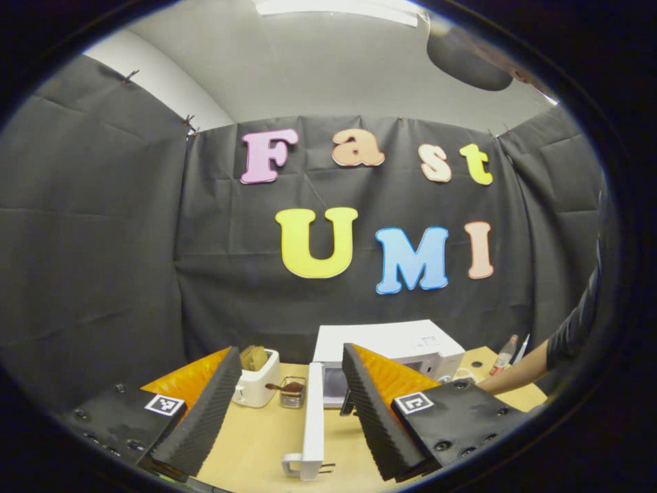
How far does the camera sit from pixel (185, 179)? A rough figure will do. 90 centimetres.
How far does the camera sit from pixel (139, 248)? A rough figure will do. 64 centimetres.
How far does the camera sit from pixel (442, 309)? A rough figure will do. 91 centimetres.
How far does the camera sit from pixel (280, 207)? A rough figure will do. 93 centimetres.
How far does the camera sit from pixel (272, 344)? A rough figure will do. 85 centimetres.
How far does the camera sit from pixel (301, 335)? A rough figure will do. 86 centimetres.
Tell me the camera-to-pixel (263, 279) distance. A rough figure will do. 88 centimetres.
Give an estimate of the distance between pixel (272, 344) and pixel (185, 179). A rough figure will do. 102 centimetres.
